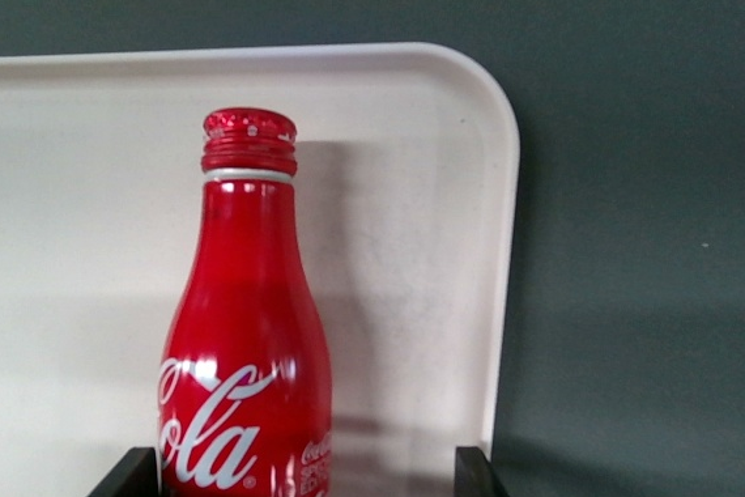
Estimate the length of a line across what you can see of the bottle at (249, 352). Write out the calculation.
Physical size ≈ 4.6 cm
Edges: (165, 352), (327, 352)
Apparent size = 327 − 165 = 162 px
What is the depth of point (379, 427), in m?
0.17
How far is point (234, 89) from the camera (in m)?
0.19
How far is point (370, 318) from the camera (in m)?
0.18
